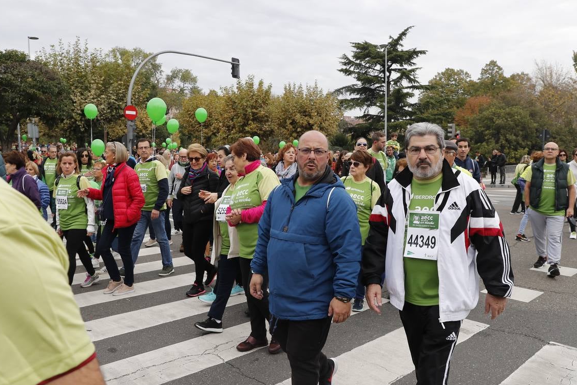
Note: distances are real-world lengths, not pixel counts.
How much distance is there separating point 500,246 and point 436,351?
2.53 ft

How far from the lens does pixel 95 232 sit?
22.7 feet

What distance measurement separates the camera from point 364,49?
44.0m

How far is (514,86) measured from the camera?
4407 cm

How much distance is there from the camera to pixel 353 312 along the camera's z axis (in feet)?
18.9

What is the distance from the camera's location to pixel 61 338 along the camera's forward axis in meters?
0.75

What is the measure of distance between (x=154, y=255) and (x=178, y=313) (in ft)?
11.6

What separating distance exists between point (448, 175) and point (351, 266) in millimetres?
858

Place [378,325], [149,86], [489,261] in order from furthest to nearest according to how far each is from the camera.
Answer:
[149,86] → [378,325] → [489,261]

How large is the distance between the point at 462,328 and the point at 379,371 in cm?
152

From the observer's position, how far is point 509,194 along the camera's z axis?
21.6 m

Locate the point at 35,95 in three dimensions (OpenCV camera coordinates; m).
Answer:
(-14.80, -5.64, 27.31)

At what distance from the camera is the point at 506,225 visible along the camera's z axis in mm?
12477

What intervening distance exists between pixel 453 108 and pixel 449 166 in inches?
2395

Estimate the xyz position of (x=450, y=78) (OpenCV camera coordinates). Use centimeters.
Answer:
(2300, -1614, 6805)

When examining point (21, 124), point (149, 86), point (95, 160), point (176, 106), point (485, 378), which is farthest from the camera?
point (176, 106)

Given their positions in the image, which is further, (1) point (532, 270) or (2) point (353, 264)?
(1) point (532, 270)

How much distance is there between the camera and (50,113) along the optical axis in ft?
94.9

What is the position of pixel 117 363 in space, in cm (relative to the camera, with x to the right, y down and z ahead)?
(-159, 158, 428)

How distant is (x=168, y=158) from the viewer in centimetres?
1360

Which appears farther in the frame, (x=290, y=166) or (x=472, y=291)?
(x=290, y=166)

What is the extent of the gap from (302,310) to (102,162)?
22.3 feet

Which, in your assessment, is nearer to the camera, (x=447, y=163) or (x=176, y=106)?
(x=447, y=163)
